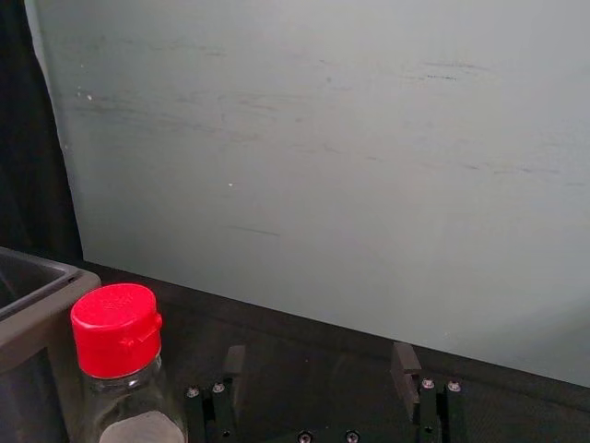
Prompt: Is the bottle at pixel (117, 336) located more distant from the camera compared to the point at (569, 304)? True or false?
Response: False

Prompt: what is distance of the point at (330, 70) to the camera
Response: 0.591 meters

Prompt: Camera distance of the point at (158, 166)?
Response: 0.757 meters

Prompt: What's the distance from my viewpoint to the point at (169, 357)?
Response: 0.345 meters

